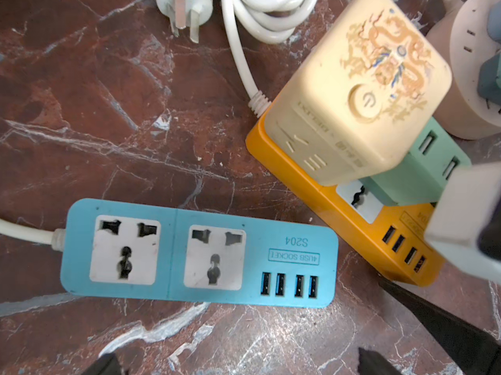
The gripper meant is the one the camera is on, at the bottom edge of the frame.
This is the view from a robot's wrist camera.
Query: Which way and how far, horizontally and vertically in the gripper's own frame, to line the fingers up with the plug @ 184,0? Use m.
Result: 0.033 m to the left, 0.126 m up
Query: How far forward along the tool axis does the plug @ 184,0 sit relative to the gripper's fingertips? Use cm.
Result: 13.6 cm
